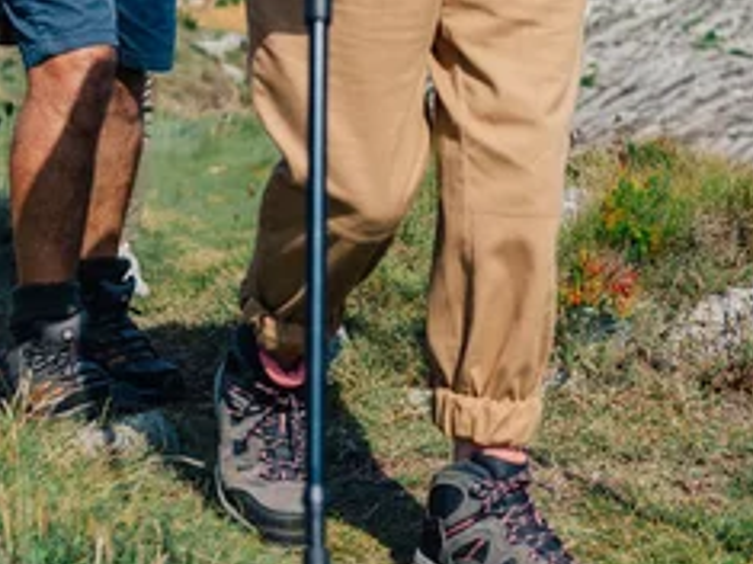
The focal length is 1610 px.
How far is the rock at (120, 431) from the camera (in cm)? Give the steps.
Edge pixels: (75, 439), (175, 430)
True size ~ 23.5 cm
Size in pixels = sqrt((175 - 75)**2 + (439 - 430)**2) = 100 px
Distance = focal length * true size / size in pixels = 1610 * 23.5 / 100 = 378.4 cm
